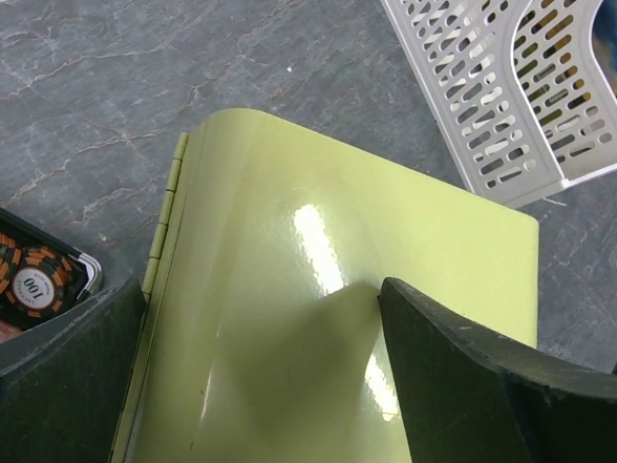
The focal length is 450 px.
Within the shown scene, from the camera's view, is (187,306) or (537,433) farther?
(187,306)

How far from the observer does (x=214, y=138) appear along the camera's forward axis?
144 millimetres

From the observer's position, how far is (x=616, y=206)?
465 millimetres

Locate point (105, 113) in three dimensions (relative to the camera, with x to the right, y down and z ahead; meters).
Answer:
(-0.154, -0.089, 0.331)

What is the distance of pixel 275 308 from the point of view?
5.41 inches

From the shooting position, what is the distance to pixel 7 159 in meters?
0.302

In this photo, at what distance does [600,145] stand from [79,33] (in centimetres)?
42.4

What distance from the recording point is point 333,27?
1.356ft

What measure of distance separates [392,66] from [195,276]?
35.1 cm

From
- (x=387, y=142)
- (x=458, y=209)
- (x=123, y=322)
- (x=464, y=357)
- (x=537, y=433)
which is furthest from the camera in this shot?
(x=387, y=142)

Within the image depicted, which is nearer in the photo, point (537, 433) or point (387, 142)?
point (537, 433)

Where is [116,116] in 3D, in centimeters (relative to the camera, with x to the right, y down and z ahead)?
(-14.6, -8.8, 33.3)

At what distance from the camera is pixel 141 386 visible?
132 mm

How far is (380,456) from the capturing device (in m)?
0.144

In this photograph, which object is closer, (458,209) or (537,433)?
(537,433)

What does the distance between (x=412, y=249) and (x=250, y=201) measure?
61mm

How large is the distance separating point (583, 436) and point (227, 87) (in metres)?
0.354

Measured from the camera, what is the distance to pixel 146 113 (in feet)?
1.119

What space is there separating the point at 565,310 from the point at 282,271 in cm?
36.6

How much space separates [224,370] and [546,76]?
404mm

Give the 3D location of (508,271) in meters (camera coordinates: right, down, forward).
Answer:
(0.076, 0.015, 0.181)

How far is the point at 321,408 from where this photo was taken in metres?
0.138

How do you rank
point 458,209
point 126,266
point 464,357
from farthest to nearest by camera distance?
1. point 126,266
2. point 458,209
3. point 464,357
